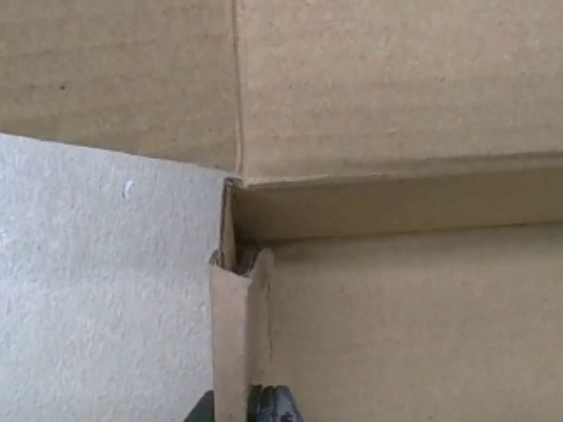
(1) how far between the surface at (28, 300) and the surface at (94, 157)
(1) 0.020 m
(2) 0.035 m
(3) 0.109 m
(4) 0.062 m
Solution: 2
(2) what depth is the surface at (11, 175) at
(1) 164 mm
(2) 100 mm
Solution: 1
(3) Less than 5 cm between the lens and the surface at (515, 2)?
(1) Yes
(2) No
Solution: 2
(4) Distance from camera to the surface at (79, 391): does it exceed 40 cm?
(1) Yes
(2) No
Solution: 2
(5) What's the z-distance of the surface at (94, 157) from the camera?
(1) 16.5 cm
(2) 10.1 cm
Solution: 1
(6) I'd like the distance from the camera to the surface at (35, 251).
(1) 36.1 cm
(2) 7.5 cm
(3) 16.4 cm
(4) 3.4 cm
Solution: 3
